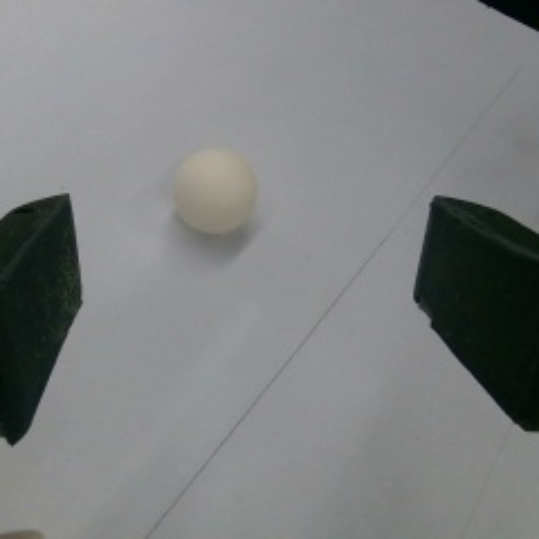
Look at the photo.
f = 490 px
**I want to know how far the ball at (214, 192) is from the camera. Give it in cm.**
21.6 cm

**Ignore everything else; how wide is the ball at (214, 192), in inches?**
1.5 in

